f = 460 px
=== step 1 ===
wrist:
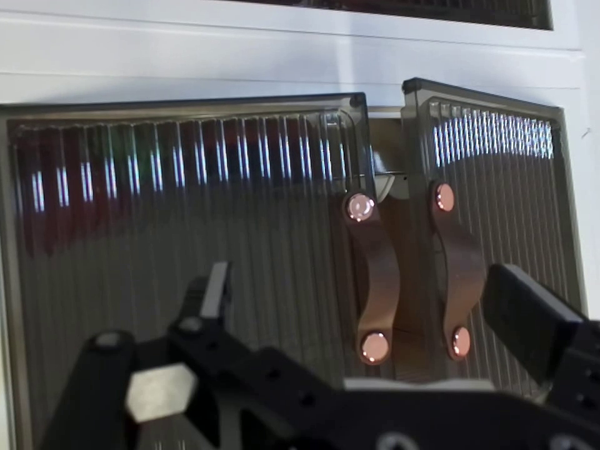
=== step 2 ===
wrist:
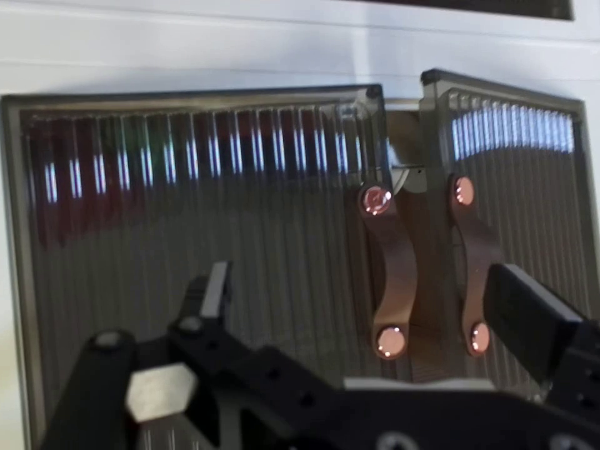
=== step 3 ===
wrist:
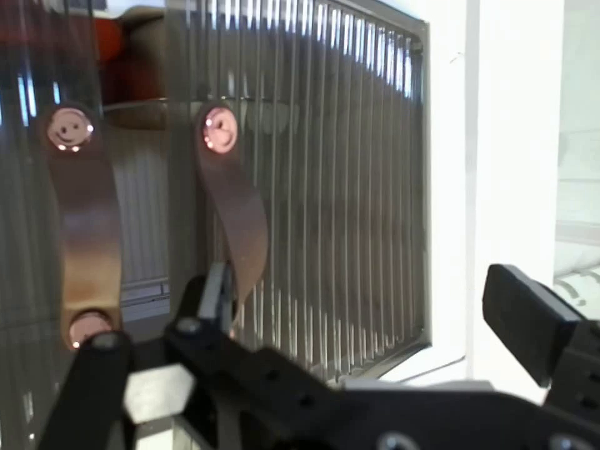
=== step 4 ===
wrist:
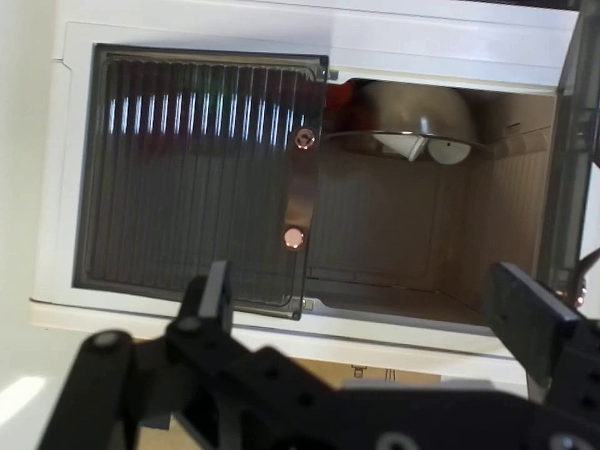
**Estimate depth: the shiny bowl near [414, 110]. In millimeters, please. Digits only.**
503

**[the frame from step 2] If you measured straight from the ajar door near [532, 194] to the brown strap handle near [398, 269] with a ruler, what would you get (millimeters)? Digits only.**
140

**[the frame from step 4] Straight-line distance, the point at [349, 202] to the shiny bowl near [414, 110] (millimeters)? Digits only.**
216

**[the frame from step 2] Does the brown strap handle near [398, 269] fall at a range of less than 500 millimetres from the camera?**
yes

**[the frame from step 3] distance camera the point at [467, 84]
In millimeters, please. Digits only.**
592

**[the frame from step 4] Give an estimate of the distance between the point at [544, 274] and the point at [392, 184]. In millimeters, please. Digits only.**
330

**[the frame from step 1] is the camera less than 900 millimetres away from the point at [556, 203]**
yes

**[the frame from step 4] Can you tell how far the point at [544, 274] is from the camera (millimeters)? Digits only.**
381

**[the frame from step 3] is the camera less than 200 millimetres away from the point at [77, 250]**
yes

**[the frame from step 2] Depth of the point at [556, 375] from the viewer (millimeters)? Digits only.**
95

